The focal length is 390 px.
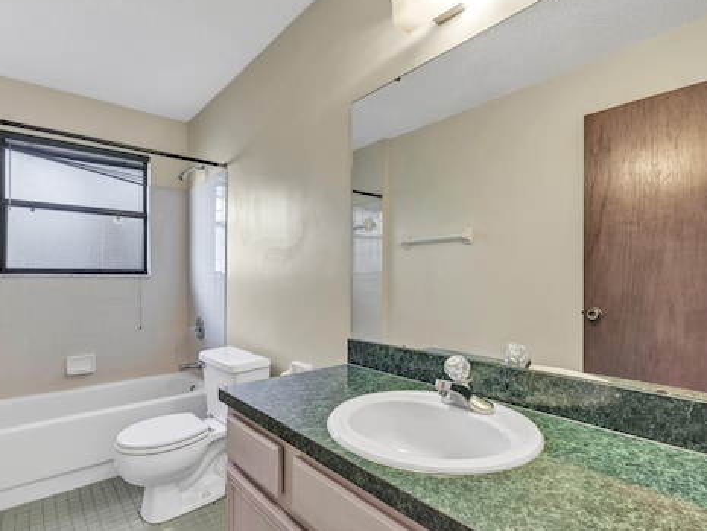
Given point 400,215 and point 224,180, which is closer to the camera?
point 400,215

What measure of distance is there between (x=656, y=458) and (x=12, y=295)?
342 cm

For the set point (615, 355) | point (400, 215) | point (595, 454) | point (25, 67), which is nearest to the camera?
point (595, 454)

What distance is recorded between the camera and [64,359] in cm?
270

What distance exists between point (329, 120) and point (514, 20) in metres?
0.87

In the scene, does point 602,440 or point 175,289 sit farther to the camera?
point 175,289

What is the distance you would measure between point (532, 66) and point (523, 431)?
97cm

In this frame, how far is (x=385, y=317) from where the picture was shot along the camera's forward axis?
4.84 feet

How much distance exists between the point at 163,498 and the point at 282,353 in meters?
0.89

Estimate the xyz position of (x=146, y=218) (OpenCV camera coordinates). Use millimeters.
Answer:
(-1707, -383, 3131)

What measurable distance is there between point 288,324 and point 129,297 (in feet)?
5.69

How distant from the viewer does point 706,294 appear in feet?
2.64

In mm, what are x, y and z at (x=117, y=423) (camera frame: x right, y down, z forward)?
(-1368, 917, 2154)

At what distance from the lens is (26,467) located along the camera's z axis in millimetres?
1892

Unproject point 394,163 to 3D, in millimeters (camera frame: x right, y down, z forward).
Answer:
(150, -379, 1469)

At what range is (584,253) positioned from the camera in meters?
0.99

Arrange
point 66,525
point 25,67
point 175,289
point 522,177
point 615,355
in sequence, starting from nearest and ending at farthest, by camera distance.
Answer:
point 615,355 → point 522,177 → point 66,525 → point 25,67 → point 175,289

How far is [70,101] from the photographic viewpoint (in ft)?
9.10

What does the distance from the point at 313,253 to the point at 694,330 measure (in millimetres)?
1393

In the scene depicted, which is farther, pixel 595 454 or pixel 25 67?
pixel 25 67

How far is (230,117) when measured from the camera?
8.73ft

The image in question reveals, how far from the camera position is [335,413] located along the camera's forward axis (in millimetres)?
960

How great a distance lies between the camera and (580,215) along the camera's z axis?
1007 mm
